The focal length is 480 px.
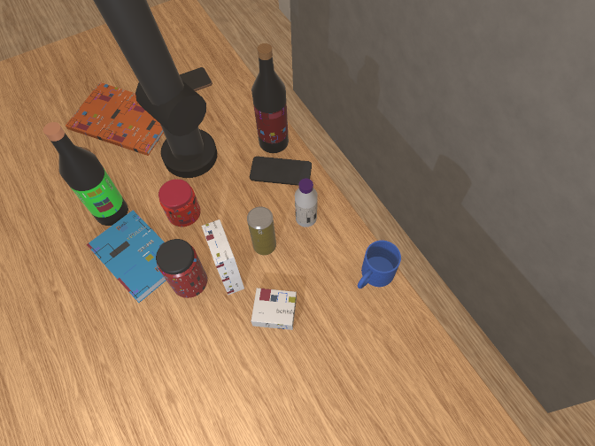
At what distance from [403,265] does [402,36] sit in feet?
2.684

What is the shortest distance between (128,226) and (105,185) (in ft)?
0.383

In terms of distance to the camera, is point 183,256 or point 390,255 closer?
point 183,256

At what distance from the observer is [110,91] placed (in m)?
1.313

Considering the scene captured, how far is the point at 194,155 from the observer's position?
3.817 feet

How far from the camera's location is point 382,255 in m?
1.071

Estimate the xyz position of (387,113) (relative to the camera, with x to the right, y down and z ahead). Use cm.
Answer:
(28.5, -34.6, 151.5)

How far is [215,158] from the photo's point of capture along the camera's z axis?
1.204 m

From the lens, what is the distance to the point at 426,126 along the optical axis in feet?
4.443

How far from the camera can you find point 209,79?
133.7cm

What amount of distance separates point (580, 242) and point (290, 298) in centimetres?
64.3

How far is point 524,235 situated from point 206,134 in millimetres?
836

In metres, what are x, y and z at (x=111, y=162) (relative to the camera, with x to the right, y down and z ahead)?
(-0.462, -0.150, 1.219)

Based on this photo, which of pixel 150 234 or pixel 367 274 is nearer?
pixel 367 274

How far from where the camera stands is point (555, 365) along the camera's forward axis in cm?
133.3

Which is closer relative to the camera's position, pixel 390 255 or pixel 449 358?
pixel 449 358

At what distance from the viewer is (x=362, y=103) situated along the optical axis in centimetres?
163.3
